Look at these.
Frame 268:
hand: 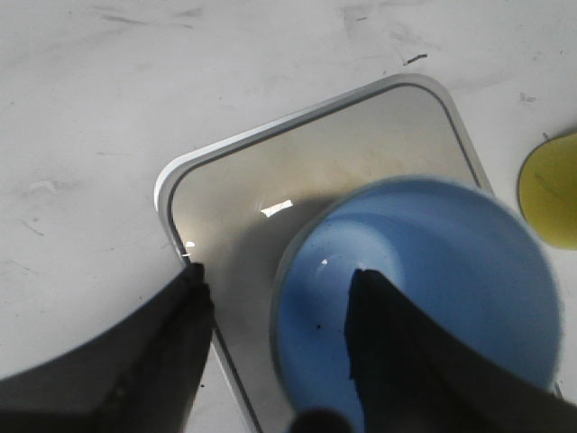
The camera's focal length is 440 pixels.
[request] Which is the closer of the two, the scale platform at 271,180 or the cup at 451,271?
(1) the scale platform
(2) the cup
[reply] 2
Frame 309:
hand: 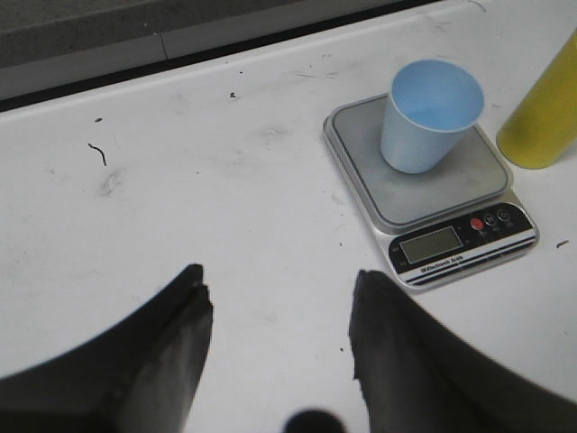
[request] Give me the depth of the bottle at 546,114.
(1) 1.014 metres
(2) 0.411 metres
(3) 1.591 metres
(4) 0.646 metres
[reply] 2
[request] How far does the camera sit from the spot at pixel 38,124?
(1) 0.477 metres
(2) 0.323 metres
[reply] 1
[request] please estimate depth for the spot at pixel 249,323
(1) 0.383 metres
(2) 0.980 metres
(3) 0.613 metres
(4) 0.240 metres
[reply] 1
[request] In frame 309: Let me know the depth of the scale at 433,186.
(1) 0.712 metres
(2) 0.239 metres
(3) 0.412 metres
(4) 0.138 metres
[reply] 3
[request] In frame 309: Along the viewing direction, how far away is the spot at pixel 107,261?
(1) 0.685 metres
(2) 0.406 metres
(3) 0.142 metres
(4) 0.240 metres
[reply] 2
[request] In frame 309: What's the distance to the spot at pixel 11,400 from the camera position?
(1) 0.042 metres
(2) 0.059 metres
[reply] 2
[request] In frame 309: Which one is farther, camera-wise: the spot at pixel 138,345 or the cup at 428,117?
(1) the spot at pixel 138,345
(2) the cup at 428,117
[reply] 2
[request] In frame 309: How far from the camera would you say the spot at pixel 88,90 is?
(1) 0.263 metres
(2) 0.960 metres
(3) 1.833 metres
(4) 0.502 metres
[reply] 4
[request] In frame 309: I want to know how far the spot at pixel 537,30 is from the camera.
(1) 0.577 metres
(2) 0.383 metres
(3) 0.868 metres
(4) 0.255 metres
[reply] 1
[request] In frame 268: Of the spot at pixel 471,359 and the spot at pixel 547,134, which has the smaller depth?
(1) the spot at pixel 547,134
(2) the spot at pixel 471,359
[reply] 2
